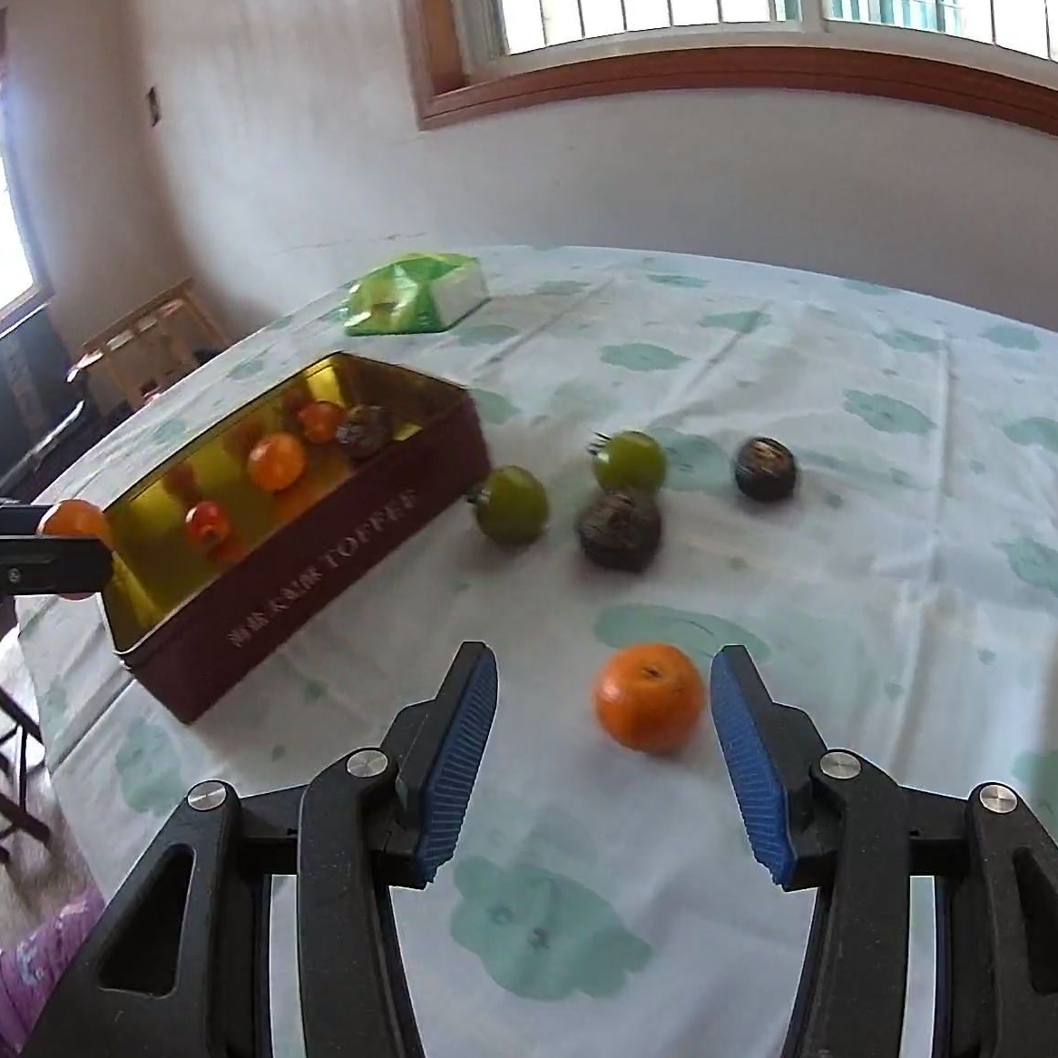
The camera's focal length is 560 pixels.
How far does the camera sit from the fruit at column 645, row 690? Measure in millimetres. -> Somewhere near 176 millimetres.
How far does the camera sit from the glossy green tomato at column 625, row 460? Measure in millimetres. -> Somewhere near 270 millimetres.
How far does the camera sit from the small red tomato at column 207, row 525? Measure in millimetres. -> Somewhere near 286 millimetres.
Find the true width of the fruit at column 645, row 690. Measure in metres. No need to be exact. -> Something like 0.04 metres.
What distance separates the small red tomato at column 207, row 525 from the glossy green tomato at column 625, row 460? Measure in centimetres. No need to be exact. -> Close to 26 centimetres.
